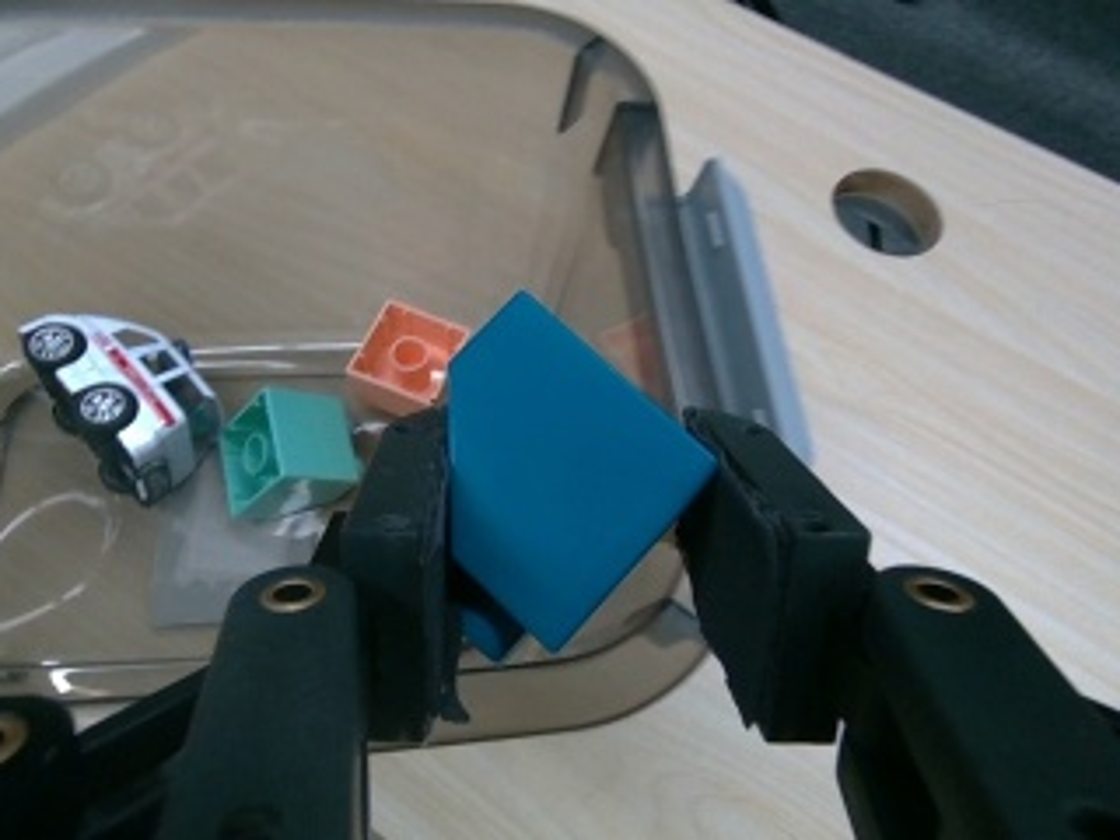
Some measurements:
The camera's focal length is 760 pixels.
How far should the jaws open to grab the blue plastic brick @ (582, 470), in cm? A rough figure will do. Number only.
3
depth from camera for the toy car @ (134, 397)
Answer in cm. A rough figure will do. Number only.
22
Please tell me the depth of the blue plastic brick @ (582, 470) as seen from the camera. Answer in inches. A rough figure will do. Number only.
3
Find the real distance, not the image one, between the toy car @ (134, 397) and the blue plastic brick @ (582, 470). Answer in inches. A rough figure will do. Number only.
7
